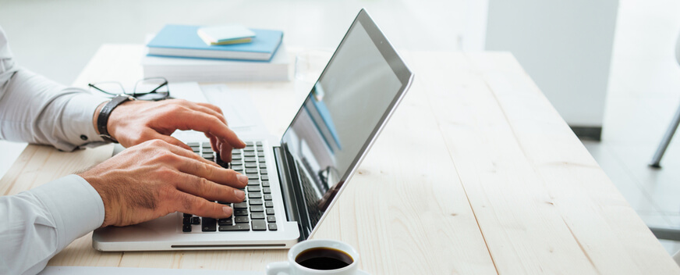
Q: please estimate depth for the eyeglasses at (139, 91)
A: ~1.531 meters
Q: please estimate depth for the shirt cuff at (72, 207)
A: ~1.048 meters
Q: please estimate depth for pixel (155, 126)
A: ~1.279 meters
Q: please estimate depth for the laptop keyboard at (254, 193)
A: ~1.166 meters
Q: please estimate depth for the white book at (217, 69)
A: ~1.605 meters
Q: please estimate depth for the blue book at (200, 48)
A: ~1.614 meters
